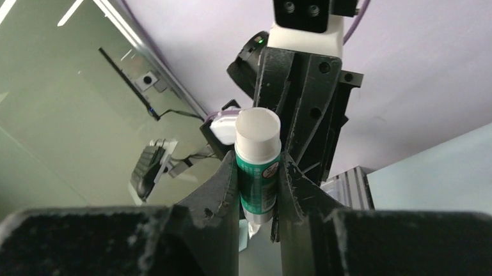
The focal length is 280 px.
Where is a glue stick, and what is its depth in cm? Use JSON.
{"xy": [258, 144], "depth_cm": 10.2}
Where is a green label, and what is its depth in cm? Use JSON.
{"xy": [258, 176], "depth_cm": 11.4}
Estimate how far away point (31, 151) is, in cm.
129.3
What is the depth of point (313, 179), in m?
0.203
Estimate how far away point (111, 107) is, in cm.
105.1
